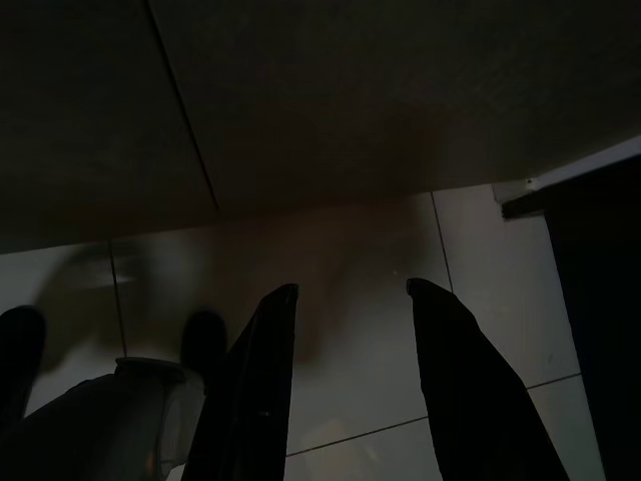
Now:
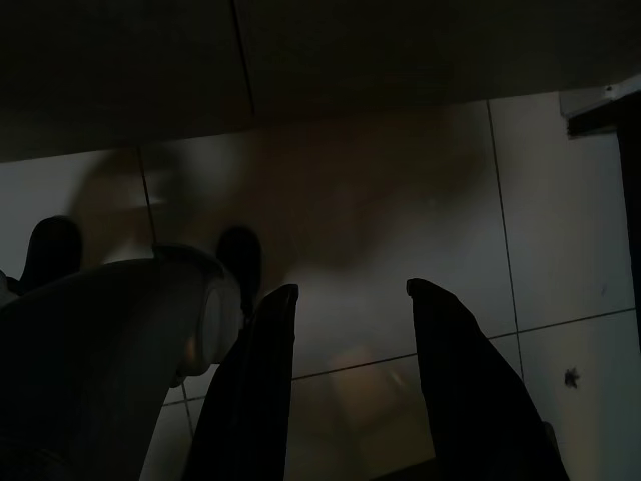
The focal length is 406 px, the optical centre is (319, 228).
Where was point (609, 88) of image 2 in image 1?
[529, 181]
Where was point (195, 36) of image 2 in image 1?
[164, 166]
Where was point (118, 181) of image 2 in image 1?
[88, 271]
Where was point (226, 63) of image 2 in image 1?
[192, 181]
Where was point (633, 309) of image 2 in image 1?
[579, 374]
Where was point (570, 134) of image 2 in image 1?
[504, 217]
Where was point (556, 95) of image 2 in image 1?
[488, 185]
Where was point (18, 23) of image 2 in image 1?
[15, 167]
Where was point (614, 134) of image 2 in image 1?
[542, 217]
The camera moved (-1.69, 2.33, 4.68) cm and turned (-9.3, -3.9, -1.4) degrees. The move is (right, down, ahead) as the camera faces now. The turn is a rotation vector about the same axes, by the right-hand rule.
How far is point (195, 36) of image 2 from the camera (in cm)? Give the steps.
In image 1: (164, 166)
Lens distortion: small
Corrected for the turn = (164, 166) rotated by (9.3, 3.9, 1.4) degrees = (192, 95)
Shift in y = 95 - 36 = 59 px
Pixels from centre = 95 - 228 = -133 px
Depth = (focal length × move down - pixels from centre × move ahead) / shift = (406 × 2.33 - (-133) × 4.68) / 59 = (945.98 - (-622.44)) / 59 = 1568.42 / 59 = 26.6 cm
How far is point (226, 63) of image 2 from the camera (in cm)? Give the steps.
In image 1: (192, 181)
Lens distortion: small
Corrected for the turn = (192, 181) rotated by (9.3, 3.9, 1.4) degrees = (220, 111)
Shift in y = 111 - 63 = 48 px
Pixels from centre = 111 - 228 = -117 px
Depth = (focal length × move down - pixels from centre × move ahead) / shift = (406 × 2.33 - (-117) × 4.68) / 48 = (945.98 - (-547.56)) / 48 = 1493.54 / 48 = 31.1 cm
